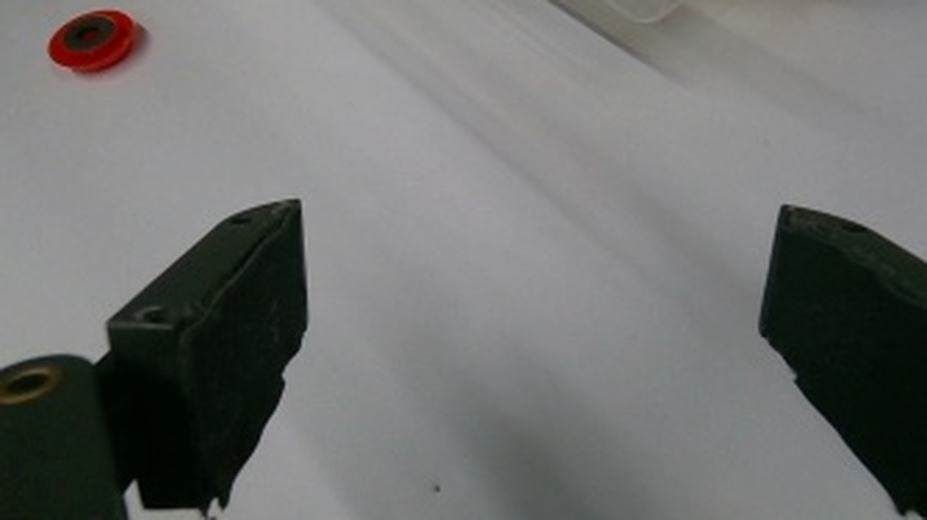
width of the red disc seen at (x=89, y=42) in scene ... 0.030 metres
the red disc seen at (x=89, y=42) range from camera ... 0.213 metres
